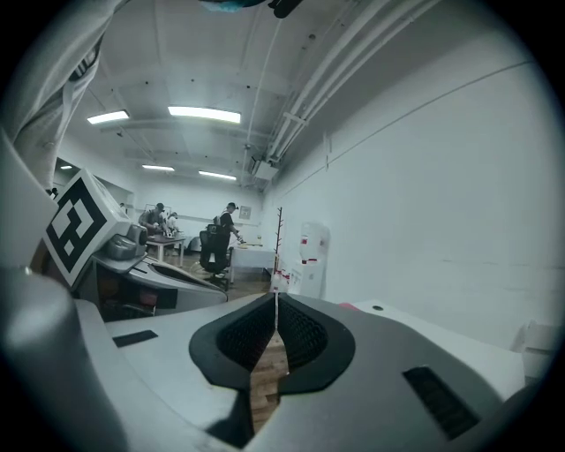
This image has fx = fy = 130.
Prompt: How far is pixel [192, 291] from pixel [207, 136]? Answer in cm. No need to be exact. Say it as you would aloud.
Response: three hundred ninety-eight centimetres

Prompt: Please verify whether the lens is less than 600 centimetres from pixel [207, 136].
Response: yes

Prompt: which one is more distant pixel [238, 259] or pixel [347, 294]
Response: pixel [238, 259]

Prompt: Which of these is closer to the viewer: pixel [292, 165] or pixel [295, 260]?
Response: pixel [295, 260]

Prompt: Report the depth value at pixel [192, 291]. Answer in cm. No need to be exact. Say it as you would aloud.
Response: ten centimetres

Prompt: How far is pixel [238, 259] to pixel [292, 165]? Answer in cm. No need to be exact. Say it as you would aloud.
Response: two hundred thirty-four centimetres

